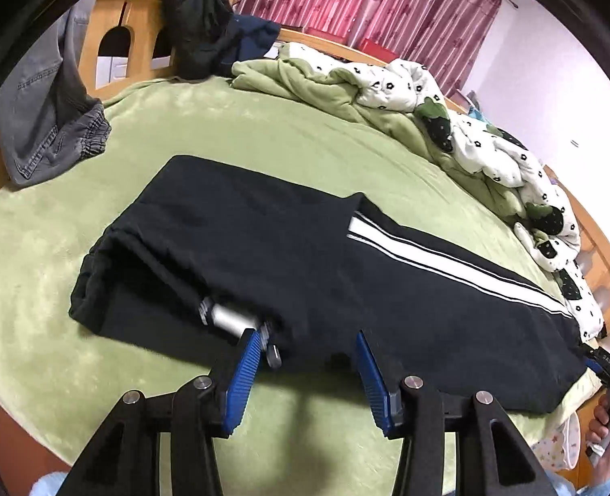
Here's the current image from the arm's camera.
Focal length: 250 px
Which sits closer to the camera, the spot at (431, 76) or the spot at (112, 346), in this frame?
spot at (112, 346)

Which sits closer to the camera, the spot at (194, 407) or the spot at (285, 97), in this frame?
spot at (194, 407)

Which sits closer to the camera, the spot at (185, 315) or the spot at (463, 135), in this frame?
spot at (185, 315)

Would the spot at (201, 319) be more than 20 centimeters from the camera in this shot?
no

